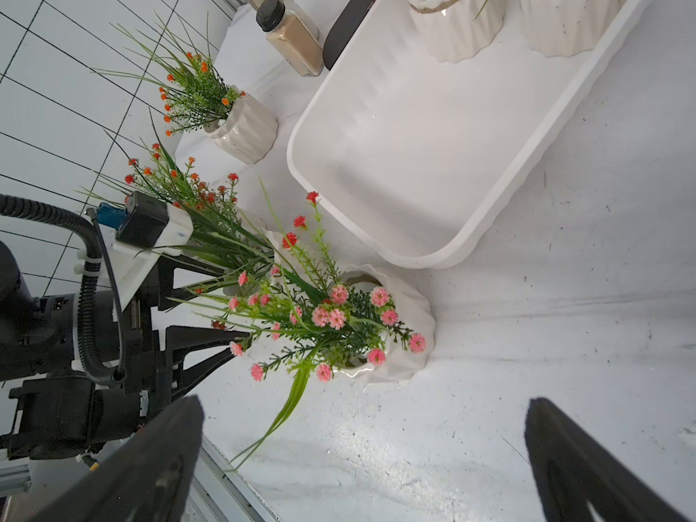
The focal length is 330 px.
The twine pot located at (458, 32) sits 14 inches from the camera.
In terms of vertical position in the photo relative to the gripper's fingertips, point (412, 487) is further down.
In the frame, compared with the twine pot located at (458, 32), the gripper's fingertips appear lower.
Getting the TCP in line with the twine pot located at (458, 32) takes 4 inches right and 4 inches up.
